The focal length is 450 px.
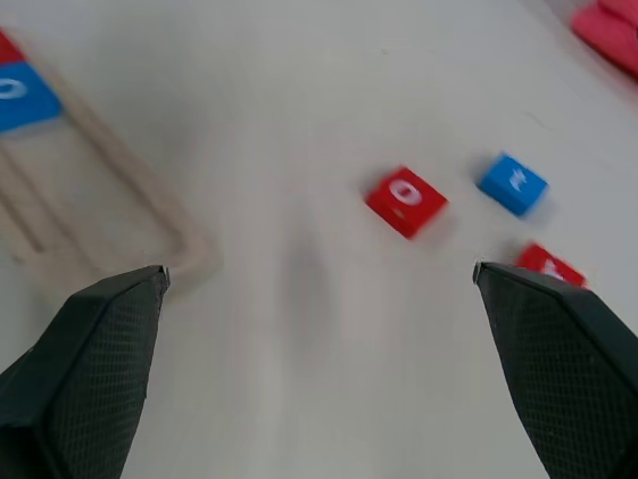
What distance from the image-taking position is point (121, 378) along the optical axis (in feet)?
0.241

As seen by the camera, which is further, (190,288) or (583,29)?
(583,29)

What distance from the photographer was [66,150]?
0.633ft

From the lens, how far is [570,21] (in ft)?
1.401

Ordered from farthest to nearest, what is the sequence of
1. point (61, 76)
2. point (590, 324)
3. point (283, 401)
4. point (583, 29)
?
point (583, 29) → point (61, 76) → point (283, 401) → point (590, 324)

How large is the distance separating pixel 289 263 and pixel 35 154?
11.8 cm

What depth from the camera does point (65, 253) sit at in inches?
6.39

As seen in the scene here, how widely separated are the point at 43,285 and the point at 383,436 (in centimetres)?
13.0

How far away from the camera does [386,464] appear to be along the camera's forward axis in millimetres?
151

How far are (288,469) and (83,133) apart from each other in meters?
0.169

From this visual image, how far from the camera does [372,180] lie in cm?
23.3

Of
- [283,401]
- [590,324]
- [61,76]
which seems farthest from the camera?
[61,76]

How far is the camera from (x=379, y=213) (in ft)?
0.720

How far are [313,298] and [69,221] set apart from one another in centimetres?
10.1

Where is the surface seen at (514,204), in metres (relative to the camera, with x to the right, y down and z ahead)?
(0.103, -0.019, 0.240)

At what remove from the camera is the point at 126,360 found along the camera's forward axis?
0.252 feet

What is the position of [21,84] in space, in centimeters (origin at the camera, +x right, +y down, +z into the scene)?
(-13.8, -7.2, 20.3)

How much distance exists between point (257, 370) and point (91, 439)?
0.098 metres

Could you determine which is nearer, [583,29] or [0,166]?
[0,166]

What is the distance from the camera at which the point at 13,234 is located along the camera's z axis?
160 mm

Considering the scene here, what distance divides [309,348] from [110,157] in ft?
0.401

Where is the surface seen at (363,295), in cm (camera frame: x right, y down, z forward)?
(1.9, 2.4, 19.0)

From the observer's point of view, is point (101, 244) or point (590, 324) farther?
point (101, 244)
